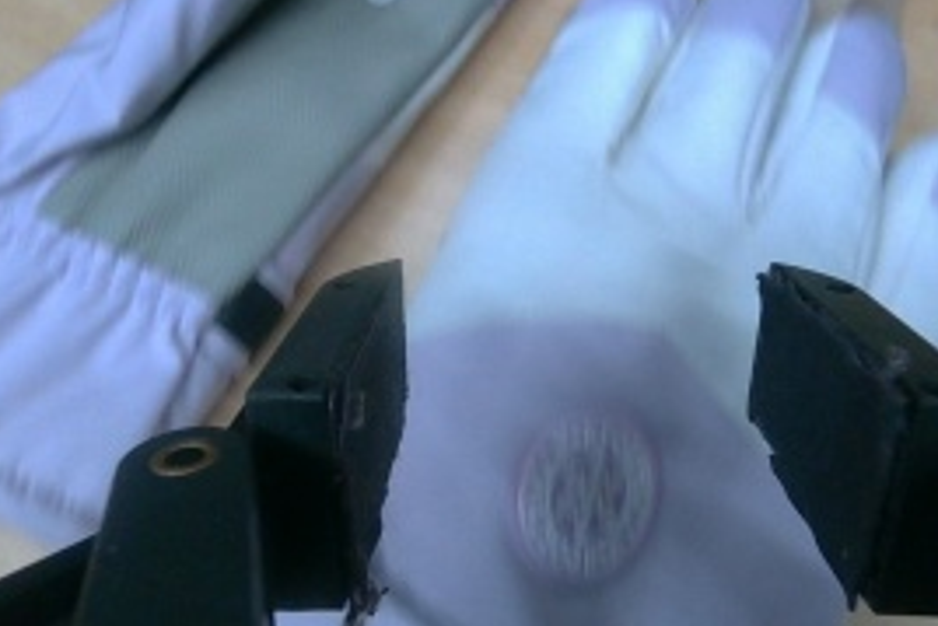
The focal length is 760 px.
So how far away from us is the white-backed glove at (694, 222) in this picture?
Somewhere near 14.8 cm.
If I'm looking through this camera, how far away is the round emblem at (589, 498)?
That's 13.3 cm.
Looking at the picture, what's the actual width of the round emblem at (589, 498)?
Best guess: 2.4 cm.
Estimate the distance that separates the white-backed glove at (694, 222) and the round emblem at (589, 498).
That's roughly 5.6 cm.
